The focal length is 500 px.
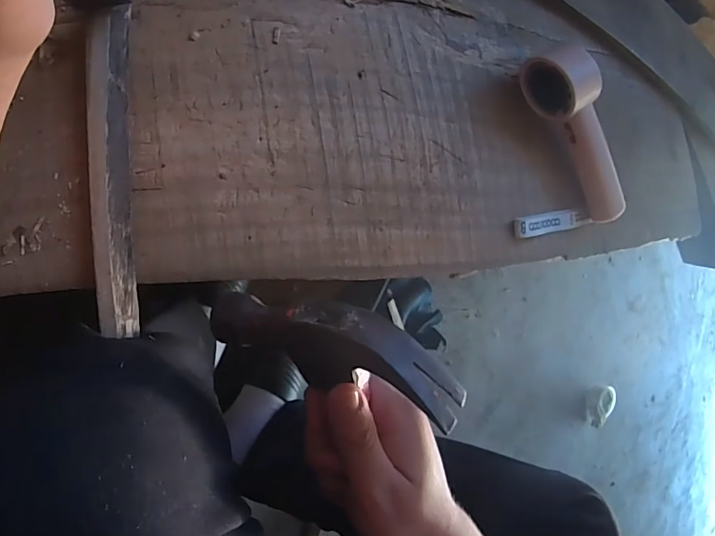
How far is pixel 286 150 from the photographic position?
337 mm

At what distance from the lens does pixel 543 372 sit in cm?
86.3

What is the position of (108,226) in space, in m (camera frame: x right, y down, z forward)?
(-0.147, -0.028, 0.273)

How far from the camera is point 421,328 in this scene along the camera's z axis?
2.407 feet

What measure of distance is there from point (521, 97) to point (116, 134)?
1.142ft

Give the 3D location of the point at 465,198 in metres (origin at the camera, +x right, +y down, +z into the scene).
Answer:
(0.089, -0.056, 0.397)

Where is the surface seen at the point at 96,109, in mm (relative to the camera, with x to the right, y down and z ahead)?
(-154, -104, 271)

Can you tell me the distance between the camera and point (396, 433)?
25.1 centimetres

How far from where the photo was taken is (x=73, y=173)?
27.6 cm

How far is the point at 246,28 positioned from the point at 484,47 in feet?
0.712

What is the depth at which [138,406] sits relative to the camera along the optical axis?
161 millimetres

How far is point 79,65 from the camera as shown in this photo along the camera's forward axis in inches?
10.91

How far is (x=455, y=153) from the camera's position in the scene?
1.300 ft

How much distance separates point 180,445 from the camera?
163 millimetres
